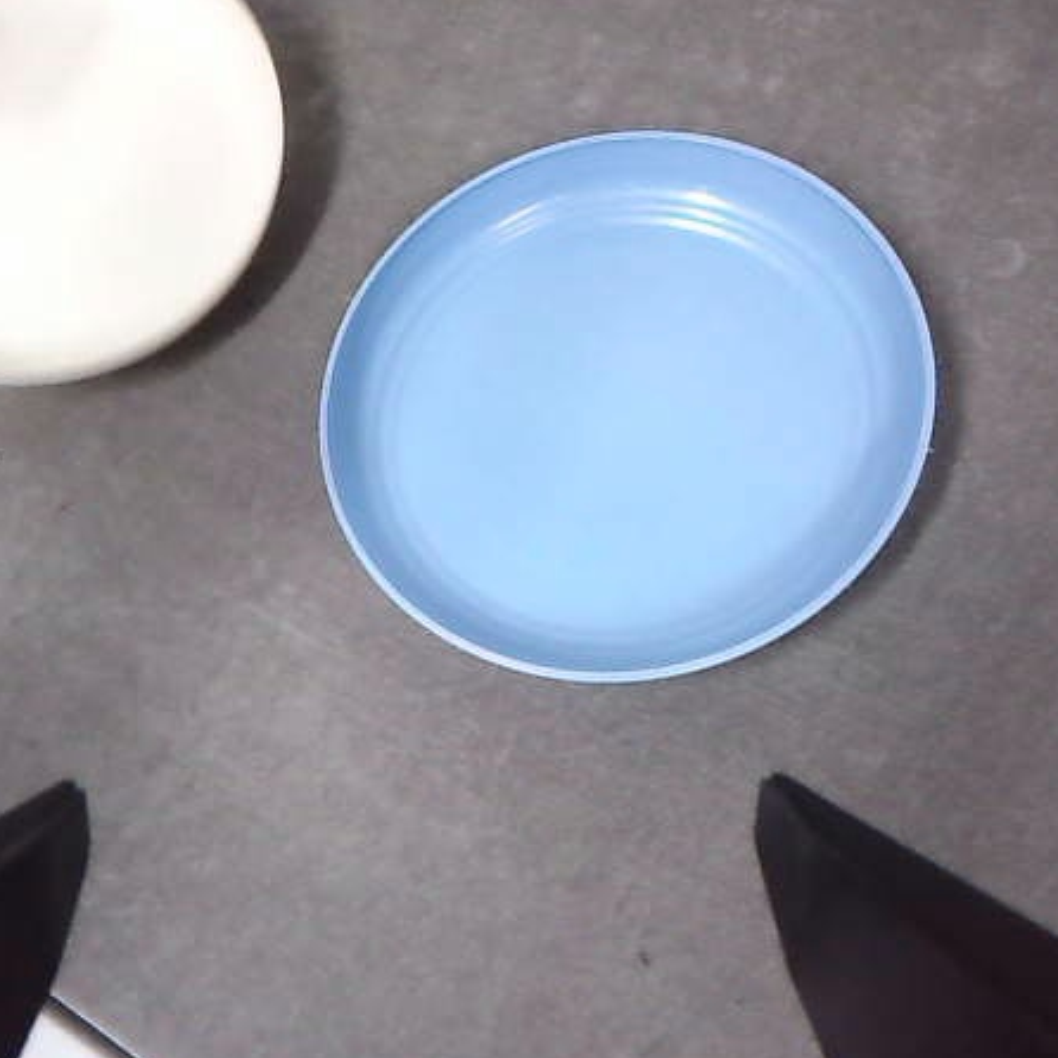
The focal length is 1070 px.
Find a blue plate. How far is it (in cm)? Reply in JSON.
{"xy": [629, 394], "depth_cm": 37.3}
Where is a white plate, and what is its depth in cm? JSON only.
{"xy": [36, 183], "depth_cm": 47.0}
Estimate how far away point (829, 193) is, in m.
0.35
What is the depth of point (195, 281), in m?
0.43
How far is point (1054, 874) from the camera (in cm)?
30.0
